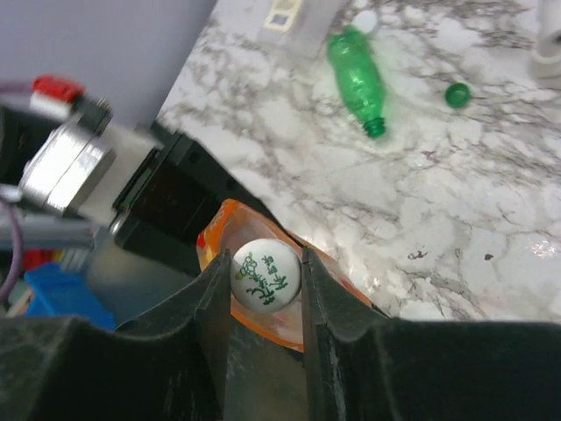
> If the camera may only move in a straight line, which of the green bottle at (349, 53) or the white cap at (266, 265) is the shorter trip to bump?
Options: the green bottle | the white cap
the white cap
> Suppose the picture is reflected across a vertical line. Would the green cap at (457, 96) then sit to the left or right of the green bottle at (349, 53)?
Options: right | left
left
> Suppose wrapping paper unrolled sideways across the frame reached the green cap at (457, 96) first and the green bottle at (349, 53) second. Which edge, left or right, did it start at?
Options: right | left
right
